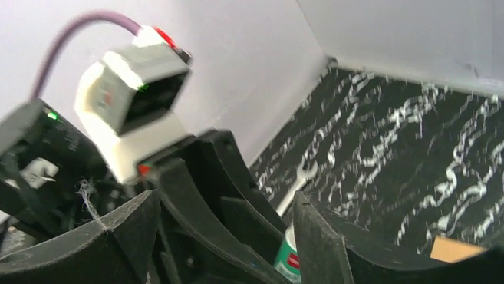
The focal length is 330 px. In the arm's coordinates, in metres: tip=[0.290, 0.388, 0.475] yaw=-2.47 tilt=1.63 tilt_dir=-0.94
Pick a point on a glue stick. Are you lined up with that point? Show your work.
Glue stick: at (289, 259)
Going straight down, the gripper lands at: (279, 247)
Offset right in the picture ≈ 0.005 m
Offset up in the picture ≈ -0.008 m
Picture right, in the arm's axes = (cos(yaw), sin(yaw)) = (cos(-2.47), sin(-2.47)) = (-0.783, -0.622)
Picture up, in the arm's axes = (-sin(yaw), cos(yaw)) = (0.622, -0.783)
Move = offset right × picture right + offset up × picture up = 0.005 × (-0.783, -0.622) + (-0.008) × (0.622, -0.783) = (-0.009, 0.003) m
Goal = tip + move = (0.290, 0.388) + (-0.009, 0.003) = (0.281, 0.391) m
Length of the move = √((-0.009)² + 0.003²) = 0.009 m
Lined up (within 0.02 m)? 0.009 < 0.02, so yes
